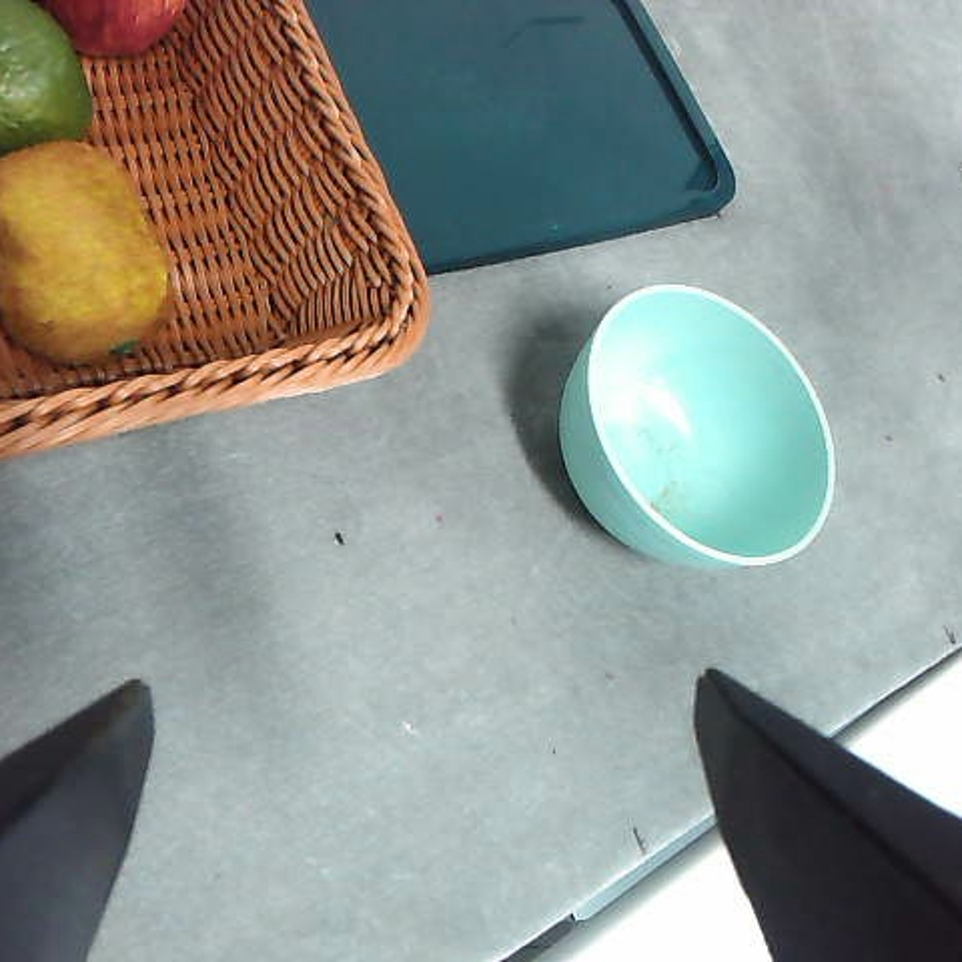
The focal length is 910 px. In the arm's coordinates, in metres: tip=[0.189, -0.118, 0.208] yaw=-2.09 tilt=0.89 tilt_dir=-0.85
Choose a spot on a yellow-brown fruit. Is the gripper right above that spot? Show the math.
Yellow-brown fruit: at (75, 249)
Spot straight below the gripper: (204, 842)
Error right in the image ≈ -0.066 m
Error up in the image ≈ 0.156 m
Image right, in the arm's axes = (cos(yaw), sin(yaw)) = (cos(-2.09), sin(-2.09)) = (-0.496, -0.868)
Image up, in the arm's axes = (-sin(yaw), cos(yaw)) = (0.868, -0.496)
Move = error right * image right + error up * image up = -0.066 * (-0.496, -0.868) + 0.156 * (0.868, -0.496) = (0.168, -0.020) m
Target = tip + move = (0.189, -0.118) + (0.168, -0.020) = (0.357, -0.138) m
Length of the move = sqrt(0.168^2 + (-0.020)^2) = 0.169 m
Lined up (within 0.02 m)? 0.169 >= 0.02, so no
